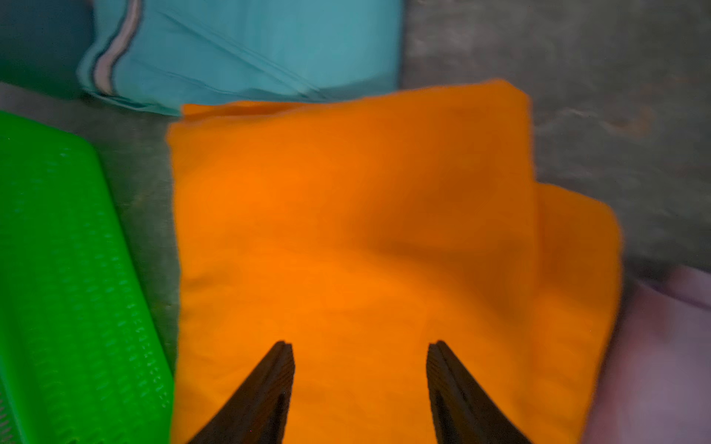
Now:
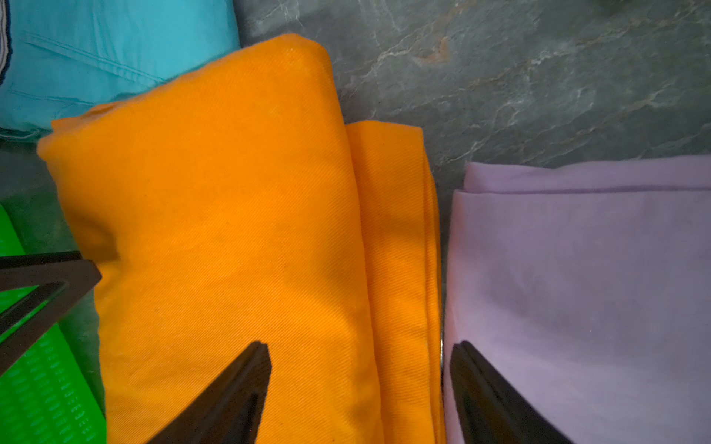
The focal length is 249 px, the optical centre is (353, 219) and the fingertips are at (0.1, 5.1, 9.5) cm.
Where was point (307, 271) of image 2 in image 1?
[458, 333]
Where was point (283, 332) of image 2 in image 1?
[407, 386]
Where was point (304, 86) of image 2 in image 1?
[505, 141]
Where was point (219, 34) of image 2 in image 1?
[387, 52]
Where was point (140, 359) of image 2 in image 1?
[228, 366]
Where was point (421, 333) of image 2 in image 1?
[565, 426]
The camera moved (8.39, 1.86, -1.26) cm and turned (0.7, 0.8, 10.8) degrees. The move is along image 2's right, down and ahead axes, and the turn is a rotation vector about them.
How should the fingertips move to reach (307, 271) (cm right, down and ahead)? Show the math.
In image 1: (458, 333)
Lens distortion: small
Corrected for the turn = (458, 333) rotated by (-0.7, -0.8, -10.8) degrees = (474, 315)
Shift in x = 474 - 307 = 167 px
Pixels from centre = 474 - 353 = 121 px
Depth = (focal length * move right - pixels from centre * move ahead) / shift = (249 * 8.39 - 121 * (-1.26)) / 167 = (2089.11 - (-152.46)) / 167 = 2241.57 / 167 = 13.4 cm
Right of the camera: about -2.5 cm
Down from the camera: about 2.6 cm
From the fingertips = (right, down, depth) - fingertips = (-2.5, 2.6, 13.4) - (0.1, 5.1, 9.5) = (-2.6, -2.5, 3.9) cm
Would closing now pinch that exact spot? no
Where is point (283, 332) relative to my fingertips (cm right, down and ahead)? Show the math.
In image 1: (407, 386)
Lens distortion: small
Corrected for the turn = (407, 386) rotated by (-0.7, -0.8, -10.8) degrees = (435, 377)
Shift in x = 435 - 283 = 152 px
Pixels from centre = 435 - 353 = 82 px
Depth = (focal length * move right - pixels from centre * move ahead) / shift = (249 * 8.39 - 82 * (-1.26)) / 152 = (2089.11 - (-103.32)) / 152 = 2192.43 / 152 = 14.4 cm
Right of the camera: about -4.1 cm
Down from the camera: about 6.1 cm
From the fingertips = (right, down, depth) - fingertips = (-4.1, 6.1, 14.4) - (0.1, 5.1, 9.5) = (-4.2, 1.0, 4.9) cm
Would closing now pinch that exact spot? no
